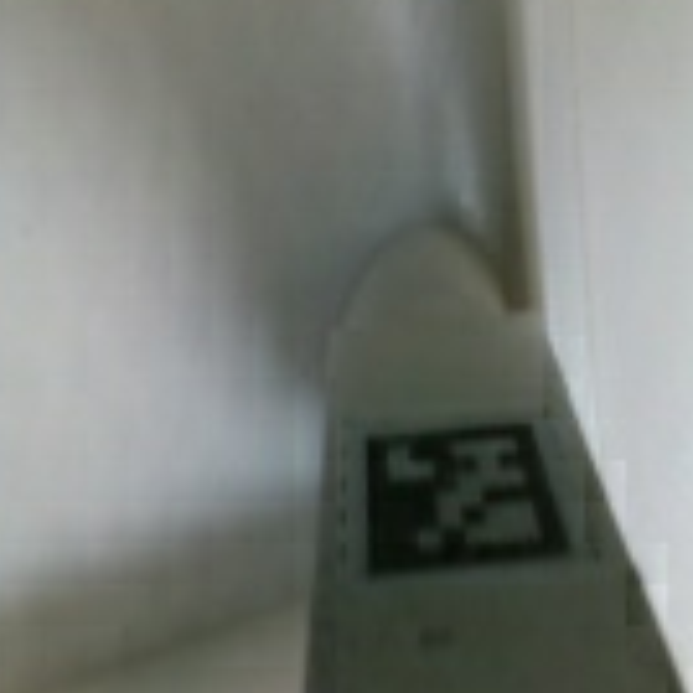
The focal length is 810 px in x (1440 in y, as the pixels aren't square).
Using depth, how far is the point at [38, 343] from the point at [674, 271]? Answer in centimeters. approximately 10.7 cm
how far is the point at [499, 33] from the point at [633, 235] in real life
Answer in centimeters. approximately 3.3 cm
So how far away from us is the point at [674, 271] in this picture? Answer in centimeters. approximately 11.7 cm
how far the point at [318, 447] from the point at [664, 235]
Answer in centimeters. approximately 6.5 cm
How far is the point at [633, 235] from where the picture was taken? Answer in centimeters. approximately 11.6 cm
